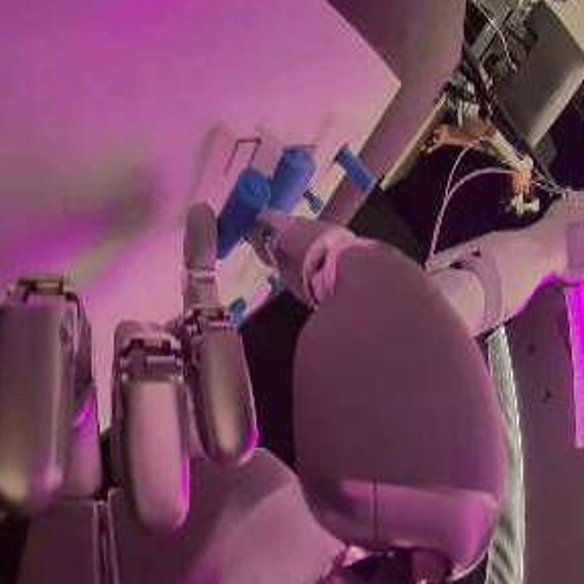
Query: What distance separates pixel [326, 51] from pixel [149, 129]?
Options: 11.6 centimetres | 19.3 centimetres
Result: 11.6 centimetres
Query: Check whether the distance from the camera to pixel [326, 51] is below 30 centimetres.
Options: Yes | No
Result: Yes
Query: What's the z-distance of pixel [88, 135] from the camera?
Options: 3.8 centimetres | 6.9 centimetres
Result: 6.9 centimetres
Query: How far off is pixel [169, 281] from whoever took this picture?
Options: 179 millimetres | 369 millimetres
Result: 179 millimetres
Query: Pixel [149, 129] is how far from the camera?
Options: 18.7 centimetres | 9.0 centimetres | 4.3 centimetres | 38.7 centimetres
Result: 9.0 centimetres
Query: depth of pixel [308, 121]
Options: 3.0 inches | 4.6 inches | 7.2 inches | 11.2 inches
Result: 7.2 inches
